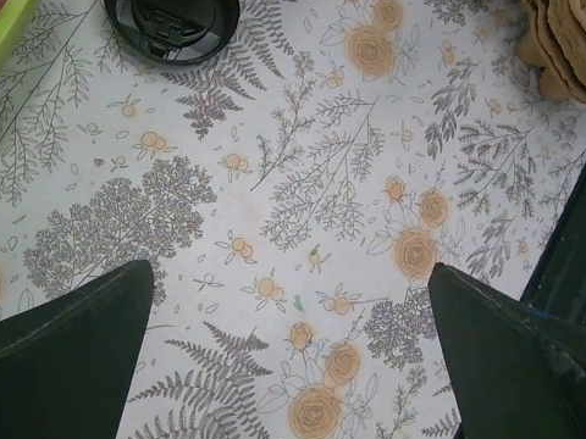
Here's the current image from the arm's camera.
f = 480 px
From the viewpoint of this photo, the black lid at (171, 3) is 341 mm away.
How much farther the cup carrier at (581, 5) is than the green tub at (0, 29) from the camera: 162 mm.
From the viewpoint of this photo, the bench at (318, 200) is 367 mm away.
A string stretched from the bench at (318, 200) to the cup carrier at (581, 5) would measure 281 mm.
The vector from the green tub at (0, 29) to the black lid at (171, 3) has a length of 136 mm.
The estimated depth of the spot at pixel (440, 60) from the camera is 419 mm.
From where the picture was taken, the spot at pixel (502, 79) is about 439 mm away.
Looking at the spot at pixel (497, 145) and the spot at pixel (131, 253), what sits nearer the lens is the spot at pixel (131, 253).
